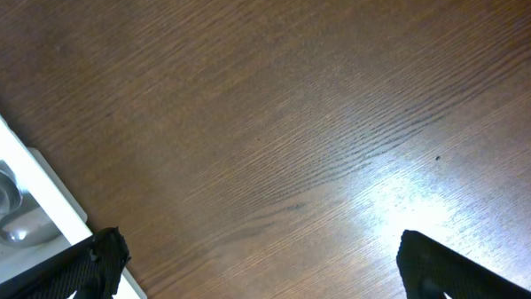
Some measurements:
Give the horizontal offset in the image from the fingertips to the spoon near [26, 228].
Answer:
203 millimeters left
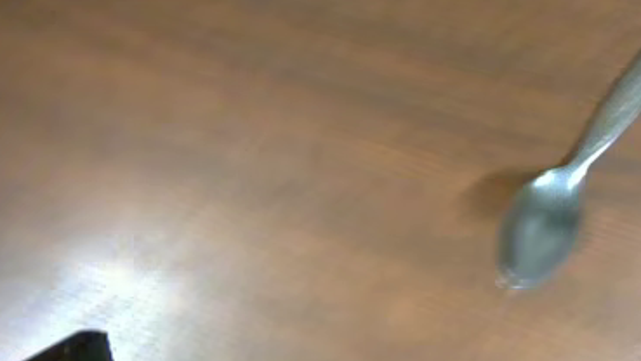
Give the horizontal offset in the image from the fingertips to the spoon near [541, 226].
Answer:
59 millimeters right
